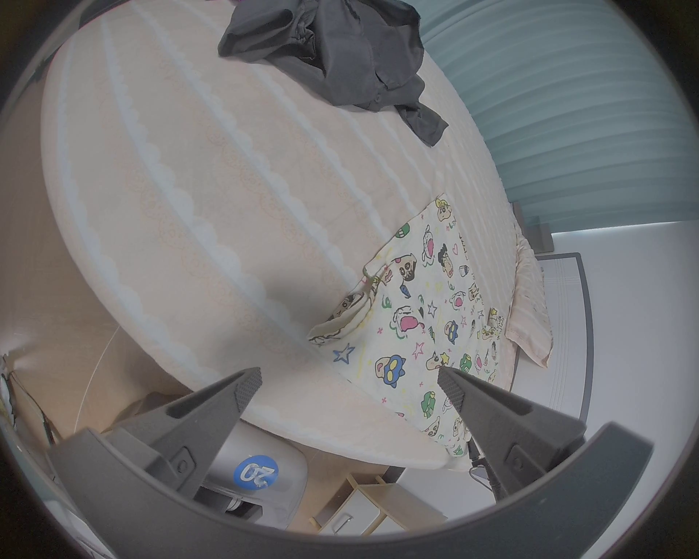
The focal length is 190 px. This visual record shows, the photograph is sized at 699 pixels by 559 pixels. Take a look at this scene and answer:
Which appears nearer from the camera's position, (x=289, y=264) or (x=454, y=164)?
(x=289, y=264)

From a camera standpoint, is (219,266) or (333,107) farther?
(333,107)

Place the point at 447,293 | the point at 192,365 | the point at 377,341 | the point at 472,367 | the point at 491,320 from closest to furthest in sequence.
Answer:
the point at 192,365, the point at 377,341, the point at 447,293, the point at 472,367, the point at 491,320

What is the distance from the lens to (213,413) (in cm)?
4.9

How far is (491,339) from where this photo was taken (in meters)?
0.436

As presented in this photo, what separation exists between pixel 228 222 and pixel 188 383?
0.132m

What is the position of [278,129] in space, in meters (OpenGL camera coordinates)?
(-0.072, 0.154, -0.154)

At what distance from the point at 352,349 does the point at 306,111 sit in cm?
26.9

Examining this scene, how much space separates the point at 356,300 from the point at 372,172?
0.167 meters

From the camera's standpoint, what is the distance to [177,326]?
0.105m

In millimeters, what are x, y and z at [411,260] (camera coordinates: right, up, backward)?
(85, 28, -250)

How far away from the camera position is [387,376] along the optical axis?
0.694 feet

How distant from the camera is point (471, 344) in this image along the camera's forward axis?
369mm

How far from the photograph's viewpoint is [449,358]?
299 mm

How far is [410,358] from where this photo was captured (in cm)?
23.4

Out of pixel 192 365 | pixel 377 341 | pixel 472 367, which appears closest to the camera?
pixel 192 365

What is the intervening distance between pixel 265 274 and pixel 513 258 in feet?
3.570

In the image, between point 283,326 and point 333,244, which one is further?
point 333,244

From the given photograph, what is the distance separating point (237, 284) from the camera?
0.132 meters

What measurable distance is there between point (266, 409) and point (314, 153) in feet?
0.838

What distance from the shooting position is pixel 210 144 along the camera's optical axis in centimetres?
11.8

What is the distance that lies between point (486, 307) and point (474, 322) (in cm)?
11.9

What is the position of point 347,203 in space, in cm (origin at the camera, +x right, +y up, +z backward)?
(-0.1, 8.4, -19.8)
